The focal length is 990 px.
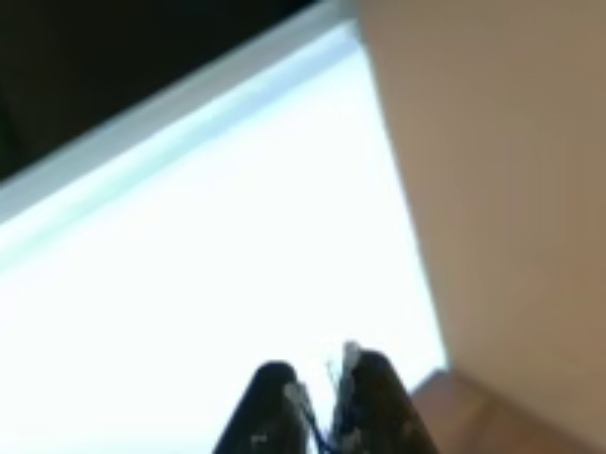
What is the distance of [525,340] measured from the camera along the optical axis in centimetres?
85.7

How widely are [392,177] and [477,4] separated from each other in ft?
0.72

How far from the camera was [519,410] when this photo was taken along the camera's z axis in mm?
936

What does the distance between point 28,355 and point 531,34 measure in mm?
402

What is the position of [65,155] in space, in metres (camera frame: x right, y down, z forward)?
(-0.172, -0.052, 0.710)

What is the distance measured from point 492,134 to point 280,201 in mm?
174

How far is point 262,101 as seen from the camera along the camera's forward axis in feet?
2.48

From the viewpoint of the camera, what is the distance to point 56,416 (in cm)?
70.3

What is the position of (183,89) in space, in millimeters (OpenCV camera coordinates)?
(-93, -108, 762)

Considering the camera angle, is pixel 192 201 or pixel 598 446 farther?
pixel 598 446

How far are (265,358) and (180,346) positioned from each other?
86mm

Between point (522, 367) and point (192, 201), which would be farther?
point (522, 367)

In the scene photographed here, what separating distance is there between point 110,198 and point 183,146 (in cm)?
6.6

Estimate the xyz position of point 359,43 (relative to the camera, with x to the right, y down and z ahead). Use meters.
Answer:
(0.046, -0.151, 0.799)

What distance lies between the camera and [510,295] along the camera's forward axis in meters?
0.84

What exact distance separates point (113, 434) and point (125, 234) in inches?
5.81

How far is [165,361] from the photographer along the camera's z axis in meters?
0.75

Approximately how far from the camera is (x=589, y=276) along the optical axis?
0.75 metres

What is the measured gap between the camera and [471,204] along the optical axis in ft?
2.66

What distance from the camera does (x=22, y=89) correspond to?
2.10 metres
